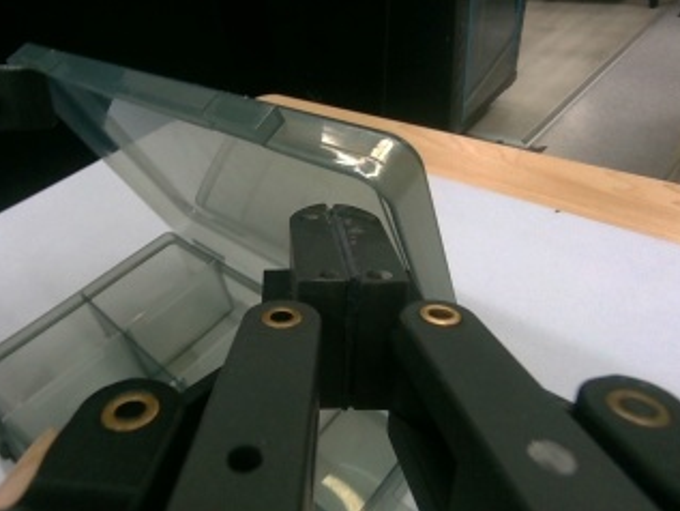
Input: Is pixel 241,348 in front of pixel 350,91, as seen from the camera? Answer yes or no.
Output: Yes.
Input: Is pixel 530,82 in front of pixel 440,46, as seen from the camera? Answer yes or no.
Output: No.
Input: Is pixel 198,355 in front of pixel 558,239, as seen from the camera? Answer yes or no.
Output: Yes.
